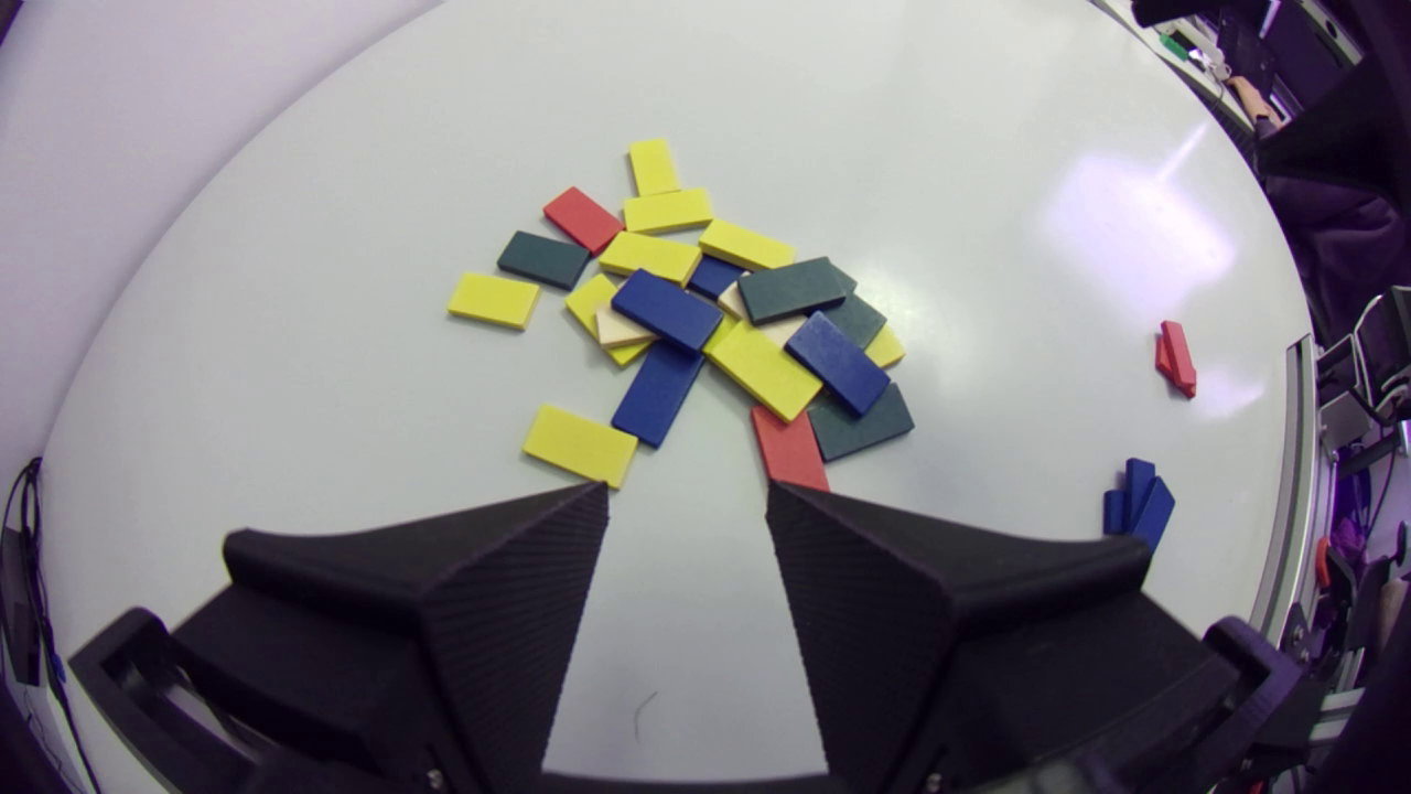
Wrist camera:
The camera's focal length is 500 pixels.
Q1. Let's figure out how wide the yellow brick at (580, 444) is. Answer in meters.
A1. 0.021 m

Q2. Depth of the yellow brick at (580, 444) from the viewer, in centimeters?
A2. 18.9 cm

